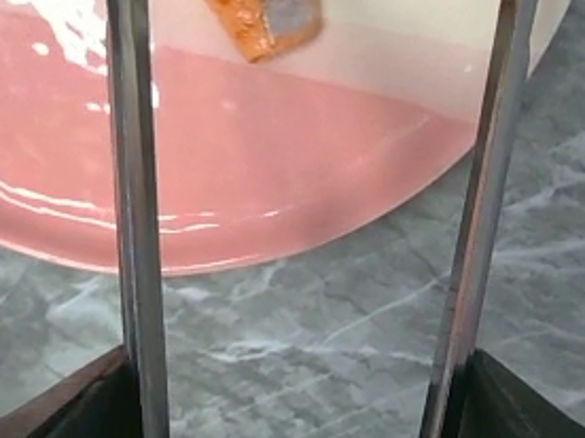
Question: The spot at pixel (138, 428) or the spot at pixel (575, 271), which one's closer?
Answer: The spot at pixel (138, 428) is in front.

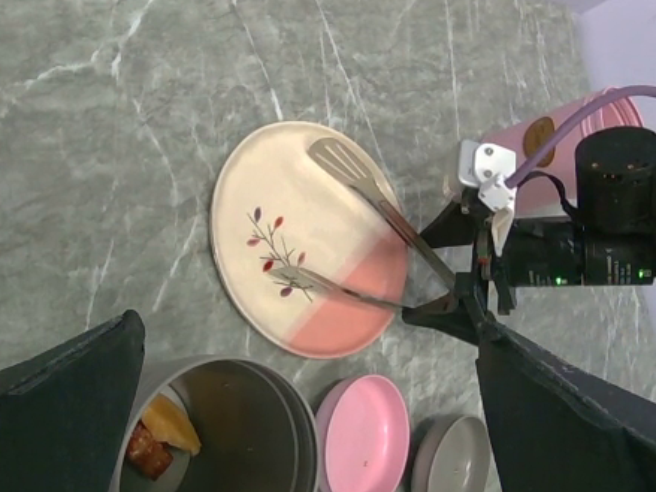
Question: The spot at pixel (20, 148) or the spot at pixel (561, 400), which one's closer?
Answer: The spot at pixel (561, 400) is in front.

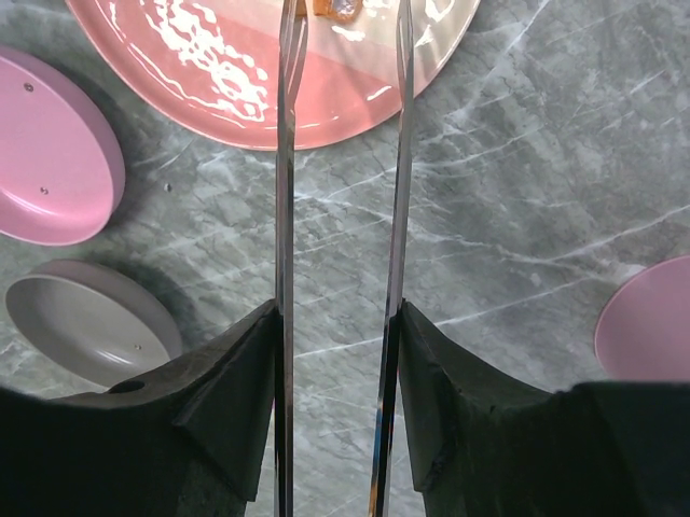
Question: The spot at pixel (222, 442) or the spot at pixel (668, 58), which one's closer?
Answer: The spot at pixel (222, 442) is in front.

